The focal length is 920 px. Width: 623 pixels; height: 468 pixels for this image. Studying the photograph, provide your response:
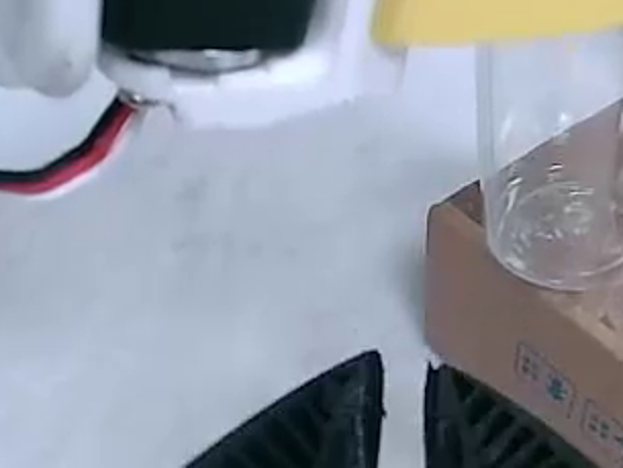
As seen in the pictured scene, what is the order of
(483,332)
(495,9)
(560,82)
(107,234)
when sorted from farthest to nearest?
1. (107,234)
2. (483,332)
3. (560,82)
4. (495,9)

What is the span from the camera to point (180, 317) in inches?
10.50

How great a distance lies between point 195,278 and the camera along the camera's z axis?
0.911ft

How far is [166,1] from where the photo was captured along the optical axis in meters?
0.10

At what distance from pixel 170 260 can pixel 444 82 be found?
5.07 inches

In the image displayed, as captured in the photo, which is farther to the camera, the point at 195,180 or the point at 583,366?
the point at 195,180

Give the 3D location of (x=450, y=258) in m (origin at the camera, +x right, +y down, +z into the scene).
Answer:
(0.032, 0.006, 0.214)

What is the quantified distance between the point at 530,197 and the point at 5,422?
5.90 inches

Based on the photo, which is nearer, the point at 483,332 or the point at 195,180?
the point at 483,332

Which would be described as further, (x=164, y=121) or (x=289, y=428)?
(x=164, y=121)

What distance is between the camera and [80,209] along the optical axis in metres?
0.30

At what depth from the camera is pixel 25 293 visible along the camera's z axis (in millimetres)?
278

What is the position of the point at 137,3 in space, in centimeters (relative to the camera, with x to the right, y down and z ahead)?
(-1.7, -2.3, 9.6)

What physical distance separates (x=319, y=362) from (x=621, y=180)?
110 millimetres

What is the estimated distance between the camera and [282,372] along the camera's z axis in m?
0.25

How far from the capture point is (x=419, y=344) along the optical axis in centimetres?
25.2

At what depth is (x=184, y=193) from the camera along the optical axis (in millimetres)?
306

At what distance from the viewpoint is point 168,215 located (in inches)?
11.77

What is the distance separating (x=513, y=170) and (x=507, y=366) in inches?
2.47

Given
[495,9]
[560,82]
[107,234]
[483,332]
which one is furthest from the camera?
[107,234]

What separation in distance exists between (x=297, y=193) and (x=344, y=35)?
0.655ft

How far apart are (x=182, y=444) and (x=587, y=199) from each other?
0.12 metres

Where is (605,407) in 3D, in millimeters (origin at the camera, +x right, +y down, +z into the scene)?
(60, 36, 183)
